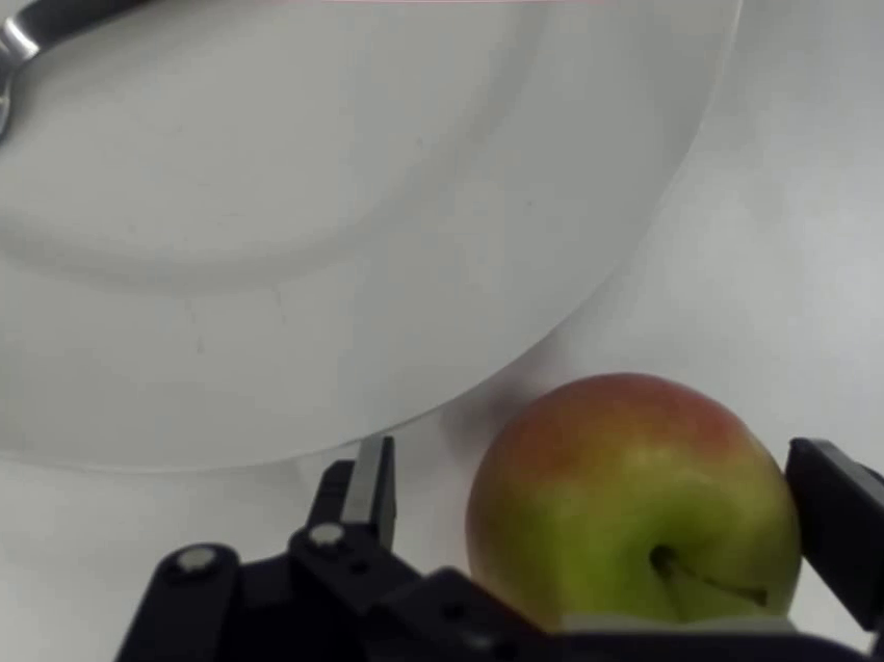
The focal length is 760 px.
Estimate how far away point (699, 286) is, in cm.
20.5
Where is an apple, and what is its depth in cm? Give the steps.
Pixel: (630, 499)
Edge pixels: (468, 502), (794, 502)
Span in pixels = 794 - 468 = 326 px
Actual span ≈ 6.6 cm
Depth = focal length · actual span / span in pixels = 760 · 6.6 / 326 = 15.4 cm
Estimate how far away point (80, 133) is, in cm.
18.4
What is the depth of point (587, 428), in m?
0.156
